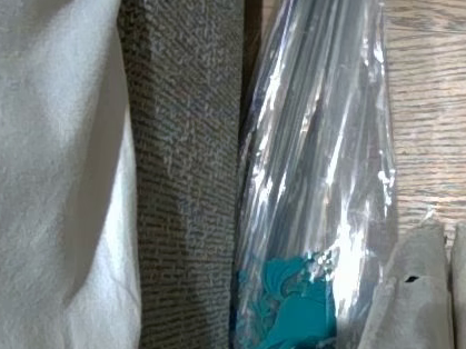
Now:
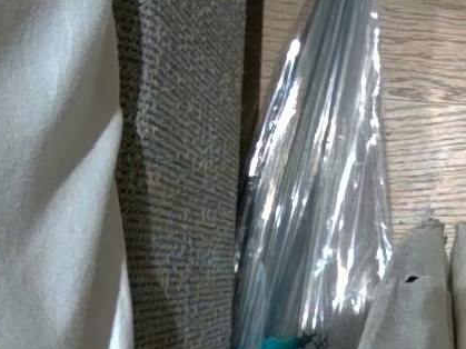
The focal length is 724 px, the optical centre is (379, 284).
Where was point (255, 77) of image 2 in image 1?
[257, 5]
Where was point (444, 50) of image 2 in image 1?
out of view
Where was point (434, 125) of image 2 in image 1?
[436, 54]
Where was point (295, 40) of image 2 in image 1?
out of view
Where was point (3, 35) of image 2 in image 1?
out of view
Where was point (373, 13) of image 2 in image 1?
out of view
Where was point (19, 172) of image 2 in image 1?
out of view
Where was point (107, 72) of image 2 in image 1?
out of view
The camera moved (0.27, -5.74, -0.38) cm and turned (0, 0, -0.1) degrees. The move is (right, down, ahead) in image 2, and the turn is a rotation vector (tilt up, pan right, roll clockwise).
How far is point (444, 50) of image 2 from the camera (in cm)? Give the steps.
Match in image 1: out of view, so can't triangulate
Estimated depth ≈ 60.6 cm
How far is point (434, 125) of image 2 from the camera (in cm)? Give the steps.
Match in image 1: (436, 54)
Lens distortion: small
Without the rotation = (436, 54) rotated by (0, 0, 0.1) degrees = (436, 54)
Disparity in y = 54 - 125 = -71 px
Pixels from centre = 54 - 284 = -230 px
Depth = (focal length * move down - pixels from centre * move ahead) / disparity = (724 * (-5.74) - (-230) * (-0.38)) / (-71) = (-4155.76 - 87.4) / (-71) = -4243.16 / (-71) = 59.8 cm
